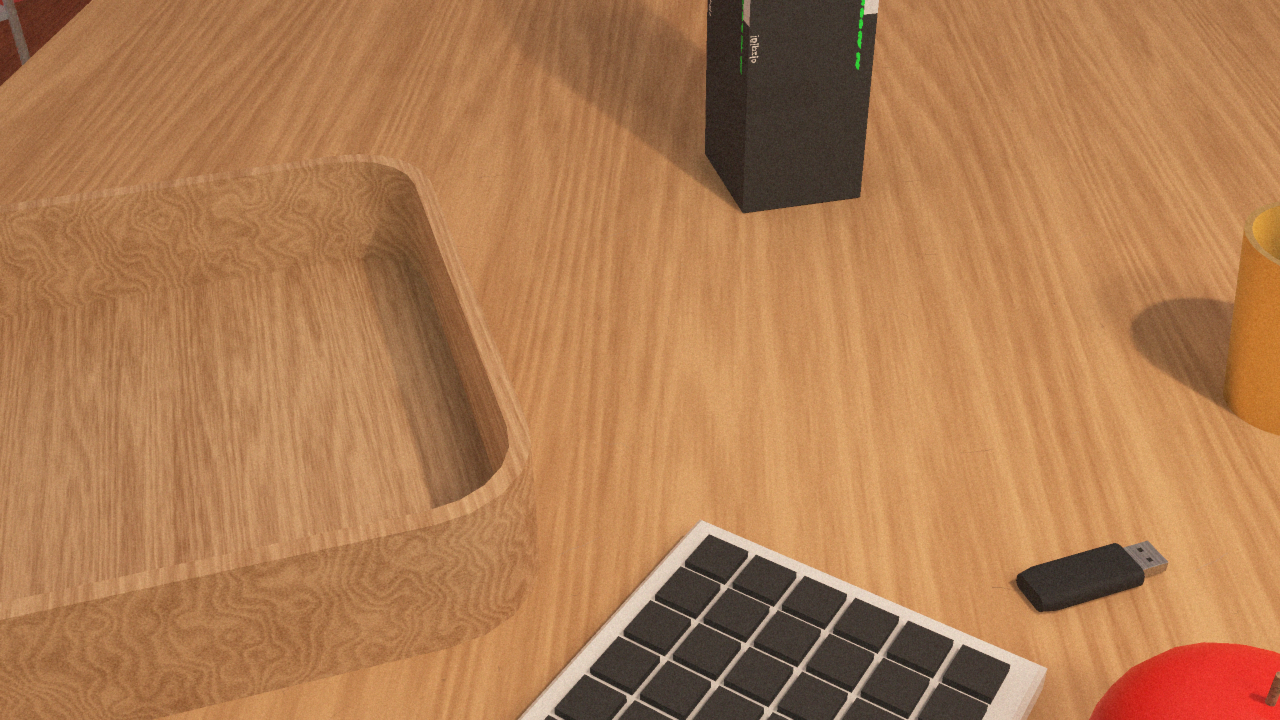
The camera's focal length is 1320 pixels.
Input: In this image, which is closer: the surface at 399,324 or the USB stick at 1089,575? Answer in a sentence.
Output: The USB stick at 1089,575 is closer.
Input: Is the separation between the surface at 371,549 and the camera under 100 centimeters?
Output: Yes.
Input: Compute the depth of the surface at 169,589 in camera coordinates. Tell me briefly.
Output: Around 39.9 centimeters.
